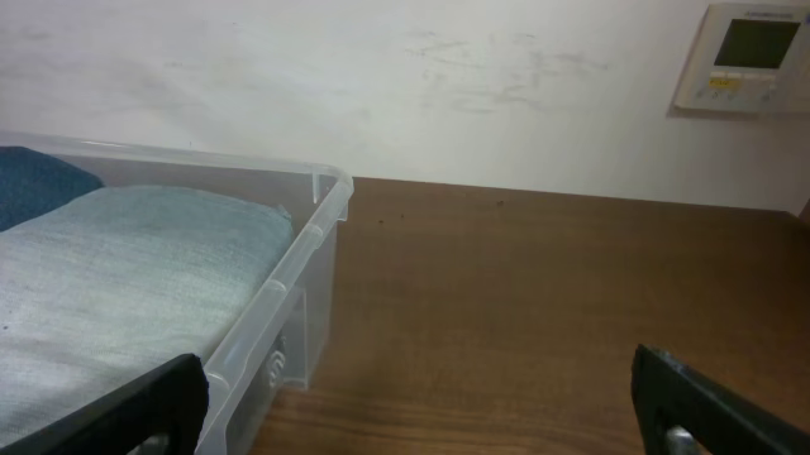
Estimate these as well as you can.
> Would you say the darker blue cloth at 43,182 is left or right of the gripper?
left
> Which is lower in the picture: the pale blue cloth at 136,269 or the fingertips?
the fingertips
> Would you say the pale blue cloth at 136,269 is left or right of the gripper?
left
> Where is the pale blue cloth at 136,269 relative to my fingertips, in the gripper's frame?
left 142 millimetres, then down 40 millimetres, then forward 115 millimetres
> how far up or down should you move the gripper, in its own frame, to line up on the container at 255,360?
down 45 millimetres
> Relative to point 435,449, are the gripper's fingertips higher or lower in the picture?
higher
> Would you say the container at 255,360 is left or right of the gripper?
left
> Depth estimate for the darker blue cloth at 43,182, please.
approximately 281 millimetres
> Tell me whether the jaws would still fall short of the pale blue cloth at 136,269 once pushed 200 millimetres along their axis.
nope
